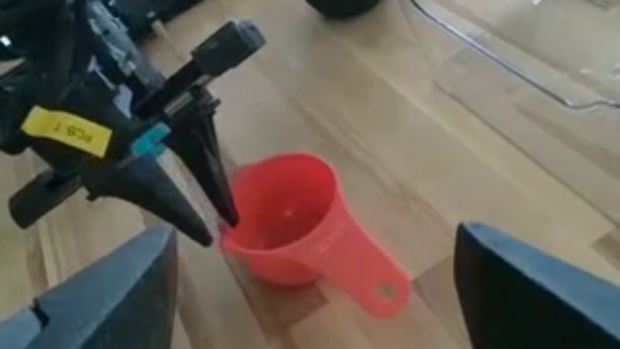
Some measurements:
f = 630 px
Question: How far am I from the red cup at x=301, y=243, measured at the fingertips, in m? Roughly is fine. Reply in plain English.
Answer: That's about 0.24 metres.

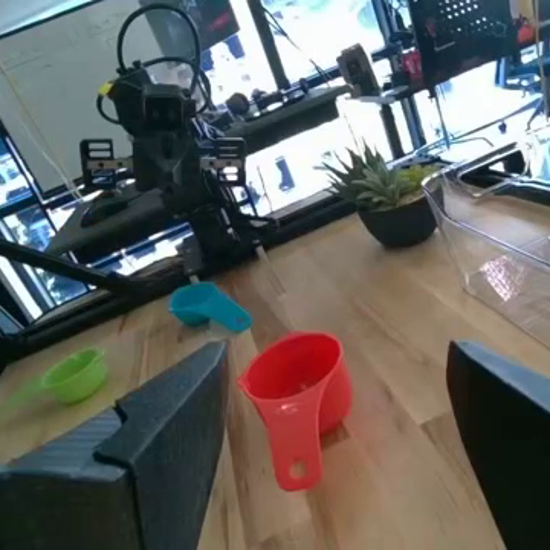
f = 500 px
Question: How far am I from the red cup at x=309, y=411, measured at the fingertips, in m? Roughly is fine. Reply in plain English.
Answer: That's about 0.22 metres.

